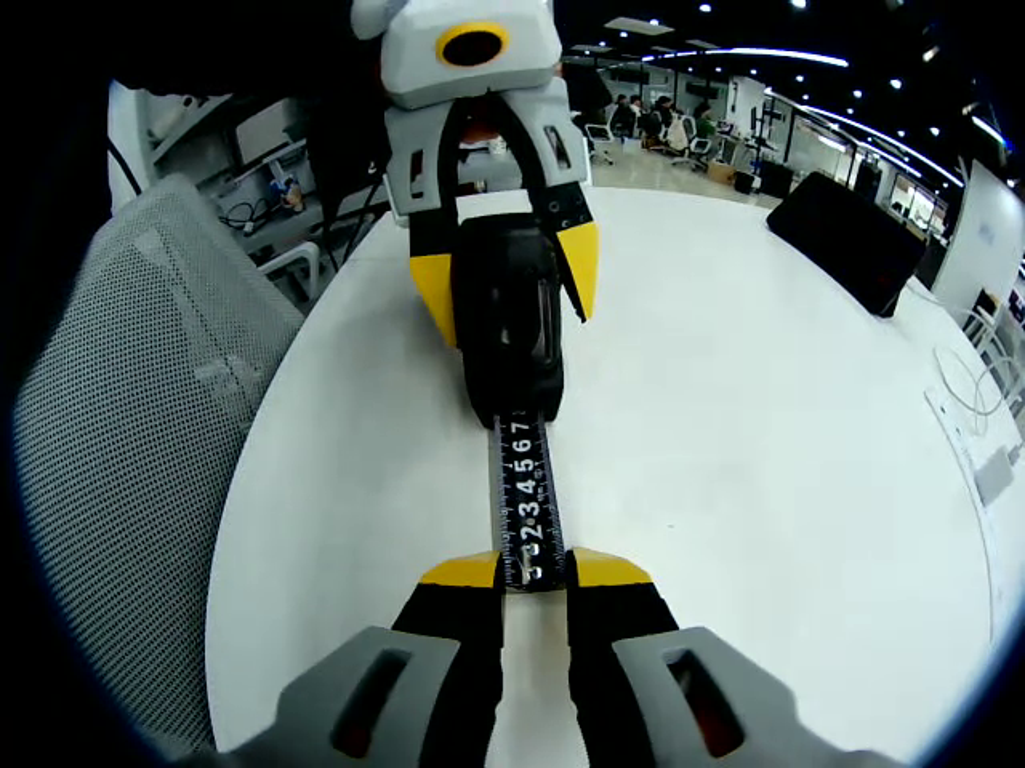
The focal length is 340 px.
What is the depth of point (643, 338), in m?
0.205
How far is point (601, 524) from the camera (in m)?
0.132
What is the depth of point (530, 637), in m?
0.103
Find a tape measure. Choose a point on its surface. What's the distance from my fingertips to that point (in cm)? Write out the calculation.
Where the fingertips would meet: pixel (535, 549), depth ≈ 12.5 cm
Tape measure: pixel (529, 511), depth ≈ 12.7 cm
Ahead = object depth − fingertip depth = 12.7 − 12.5 = 0.2 cm
Right of the fingertips ≈ -0.2 cm
Down from the fingertips ≈ -1.6 cm
Straight-line distance = √(ahead² + right² + down²) = √(0.2² + (-0.2)² + (-1.6)²) = 1.6 cm
